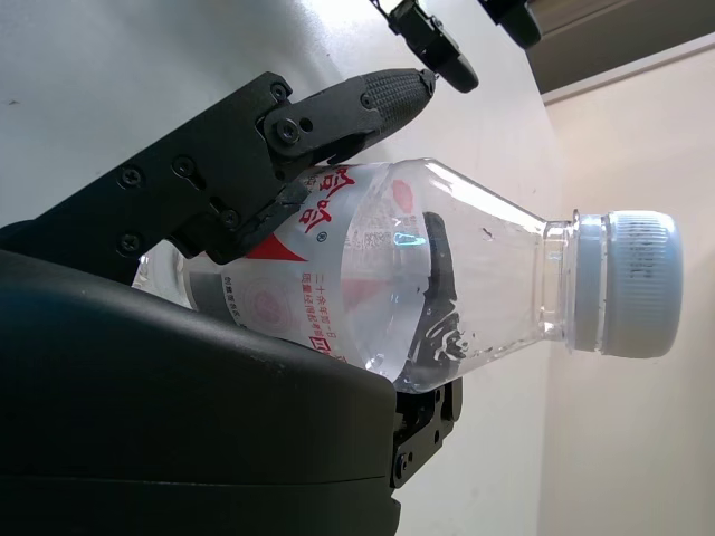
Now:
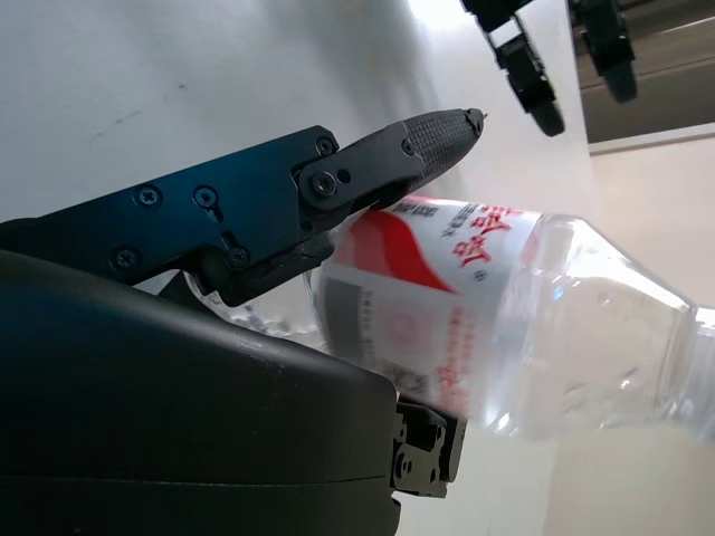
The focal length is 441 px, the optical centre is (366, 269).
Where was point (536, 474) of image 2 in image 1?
[522, 426]
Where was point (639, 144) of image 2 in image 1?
[589, 86]
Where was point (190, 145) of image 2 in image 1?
[34, 161]
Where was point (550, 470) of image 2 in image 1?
[538, 421]
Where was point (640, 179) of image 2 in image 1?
[595, 121]
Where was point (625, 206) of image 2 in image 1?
[584, 150]
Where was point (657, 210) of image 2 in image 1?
[615, 150]
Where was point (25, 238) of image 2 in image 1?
on the gripper
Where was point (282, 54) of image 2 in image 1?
[134, 53]
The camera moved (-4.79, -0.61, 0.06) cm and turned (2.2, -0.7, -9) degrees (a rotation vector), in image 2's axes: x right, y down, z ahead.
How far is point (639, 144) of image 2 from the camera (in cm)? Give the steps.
In image 1: (589, 86)
Lens distortion: small
With the camera's turn undone = (589, 86) rotated by (-2.2, 0.7, 9) degrees = (617, 141)
Shift in x = 617 − 639 = -22 px
Pixels from centre = 617 − 366 = 251 px
Depth = (focal length × move right − pixels from centre × move ahead) ÷ shift = (441 × (-4.79) − 251 × 0.06) ÷ (-22) = (-2112.39 − 15.06) ÷ (-22) = -2127.45 ÷ (-22) = 96.7 cm
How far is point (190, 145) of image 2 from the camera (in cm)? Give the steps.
In image 1: (34, 161)
Lens distortion: small
With the camera's turn undone = (34, 161) rotated by (-2.2, 0.7, 9) degrees = (65, 131)
Shift in x = 65 − 190 = -125 px
Pixels from centre = 65 − 366 = -301 px
Depth = (focal length × move right − pixels from centre × move ahead) ÷ shift = (441 × (-4.79) − (-301) × 0.06) ÷ (-125) = (-2112.39 − (-18.06)) ÷ (-125) = -2094.33 ÷ (-125) = 16.8 cm
